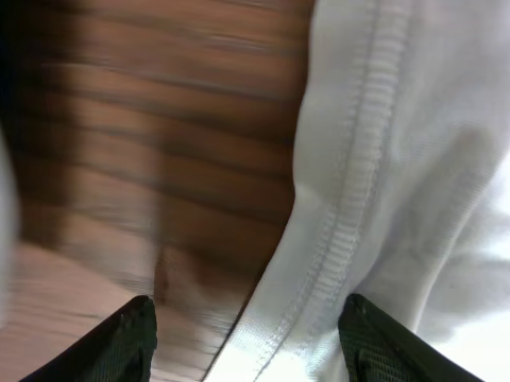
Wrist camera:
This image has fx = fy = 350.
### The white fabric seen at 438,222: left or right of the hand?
Right

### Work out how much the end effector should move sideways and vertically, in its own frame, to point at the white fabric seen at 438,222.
2.0 inches to the right / 1.0 inches up

